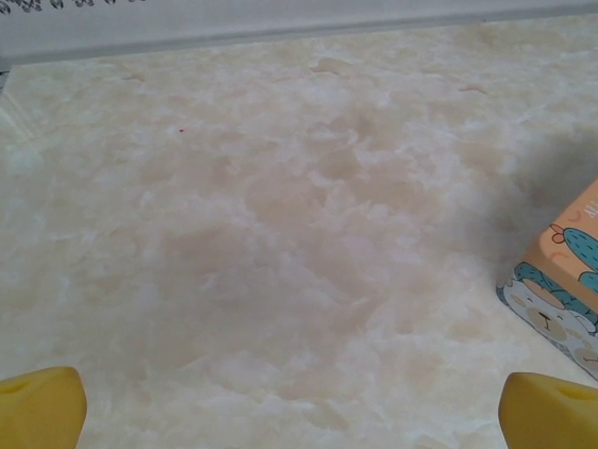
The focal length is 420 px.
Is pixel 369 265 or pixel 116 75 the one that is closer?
pixel 369 265

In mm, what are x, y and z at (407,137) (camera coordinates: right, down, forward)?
(104, -83, 410)

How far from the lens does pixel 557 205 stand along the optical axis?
0.36 meters

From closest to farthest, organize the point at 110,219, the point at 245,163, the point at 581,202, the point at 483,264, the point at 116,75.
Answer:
1. the point at 581,202
2. the point at 483,264
3. the point at 110,219
4. the point at 245,163
5. the point at 116,75

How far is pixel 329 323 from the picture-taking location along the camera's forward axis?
0.31m

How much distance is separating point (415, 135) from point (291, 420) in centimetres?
28.3

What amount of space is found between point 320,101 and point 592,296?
0.979 ft

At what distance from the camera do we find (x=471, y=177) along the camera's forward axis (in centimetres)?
38.3

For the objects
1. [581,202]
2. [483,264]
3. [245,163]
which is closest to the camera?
[581,202]

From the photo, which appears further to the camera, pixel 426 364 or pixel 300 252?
pixel 300 252

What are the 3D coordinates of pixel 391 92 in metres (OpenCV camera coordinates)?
(0.097, -0.139, 0.447)

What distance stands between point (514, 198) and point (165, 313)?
0.31m

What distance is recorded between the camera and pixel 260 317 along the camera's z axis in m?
0.31

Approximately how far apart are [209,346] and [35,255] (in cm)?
17.3

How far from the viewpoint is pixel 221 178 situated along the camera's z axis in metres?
0.39

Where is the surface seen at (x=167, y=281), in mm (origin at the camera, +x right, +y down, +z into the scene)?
(-104, 45, 328)

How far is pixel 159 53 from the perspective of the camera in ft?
1.60

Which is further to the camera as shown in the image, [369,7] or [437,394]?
[369,7]

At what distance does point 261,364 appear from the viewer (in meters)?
0.29

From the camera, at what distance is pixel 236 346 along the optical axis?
29.9 cm

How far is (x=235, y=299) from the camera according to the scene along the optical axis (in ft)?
1.05

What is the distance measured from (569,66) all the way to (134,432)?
0.55 m

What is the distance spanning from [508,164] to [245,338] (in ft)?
0.93
